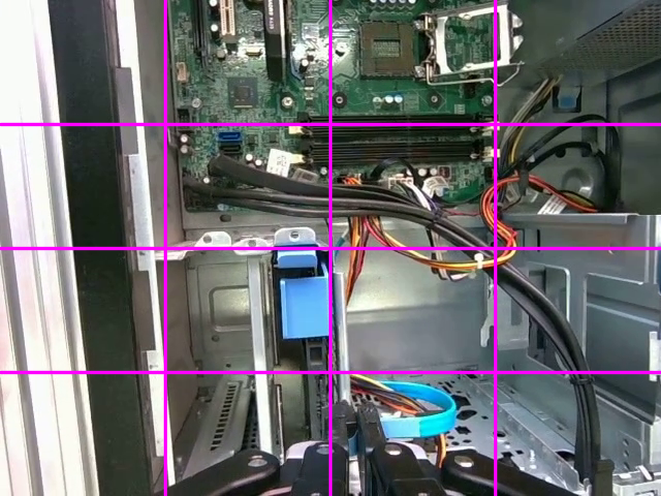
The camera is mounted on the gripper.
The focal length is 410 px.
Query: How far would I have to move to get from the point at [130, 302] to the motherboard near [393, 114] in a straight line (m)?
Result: 0.240 m.
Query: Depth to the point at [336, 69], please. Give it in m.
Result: 0.308 m.
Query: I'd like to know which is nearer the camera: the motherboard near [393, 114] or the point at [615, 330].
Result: The point at [615, 330].
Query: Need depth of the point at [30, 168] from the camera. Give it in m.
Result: 0.304 m.
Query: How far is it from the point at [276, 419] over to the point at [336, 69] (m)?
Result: 0.248 m.
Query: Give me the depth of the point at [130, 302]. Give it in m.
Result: 0.154 m.
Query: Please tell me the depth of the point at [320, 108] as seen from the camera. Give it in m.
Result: 0.309 m.
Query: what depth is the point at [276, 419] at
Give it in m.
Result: 0.187 m.
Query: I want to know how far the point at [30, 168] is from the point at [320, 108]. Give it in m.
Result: 0.223 m.
